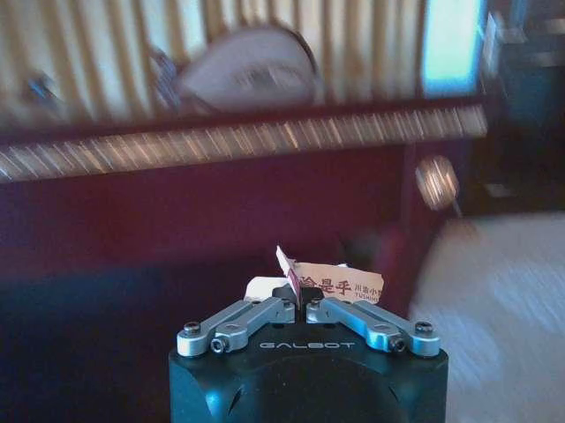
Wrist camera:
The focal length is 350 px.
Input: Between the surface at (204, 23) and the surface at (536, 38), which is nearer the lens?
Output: surface at (536, 38)
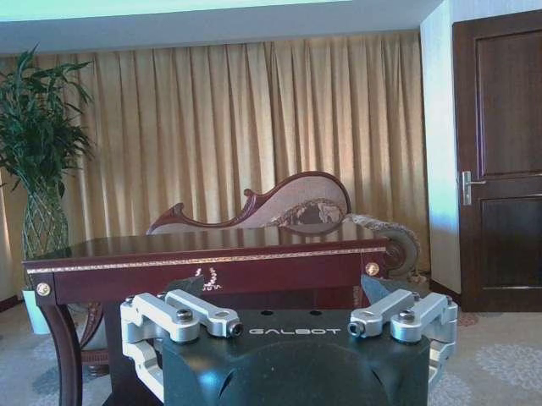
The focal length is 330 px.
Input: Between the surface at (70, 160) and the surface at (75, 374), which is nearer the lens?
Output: surface at (75, 374)
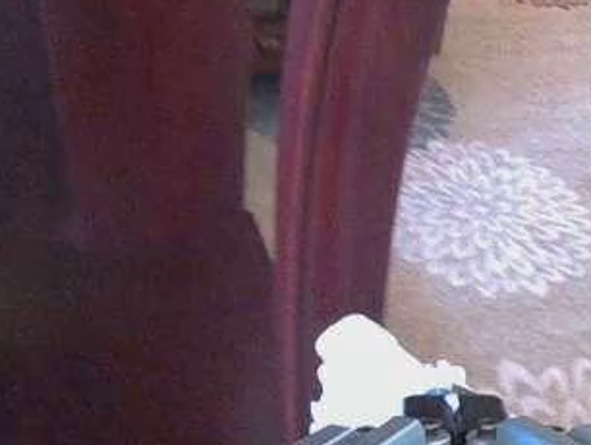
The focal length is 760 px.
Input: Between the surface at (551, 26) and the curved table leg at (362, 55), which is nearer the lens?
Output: curved table leg at (362, 55)
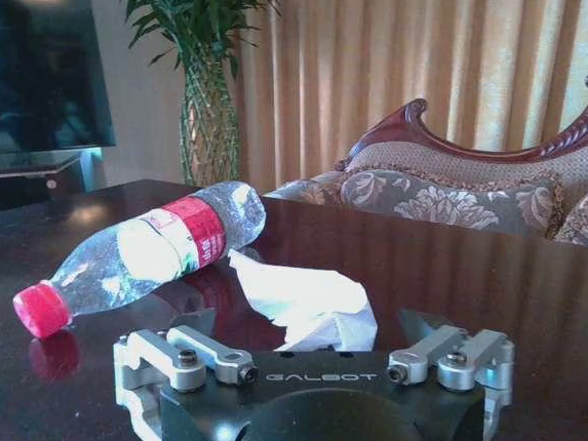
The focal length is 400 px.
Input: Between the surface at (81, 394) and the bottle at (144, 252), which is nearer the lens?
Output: surface at (81, 394)
